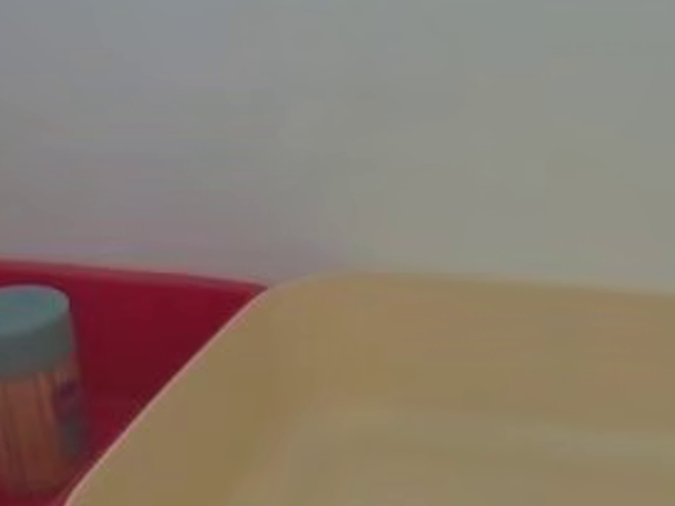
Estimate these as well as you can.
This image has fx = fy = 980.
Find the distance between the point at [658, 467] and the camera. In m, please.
0.436 m

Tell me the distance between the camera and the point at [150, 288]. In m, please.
0.480 m

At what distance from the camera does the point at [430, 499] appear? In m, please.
0.420 m

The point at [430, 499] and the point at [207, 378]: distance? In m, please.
0.113 m

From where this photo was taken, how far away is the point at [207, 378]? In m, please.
0.389 m

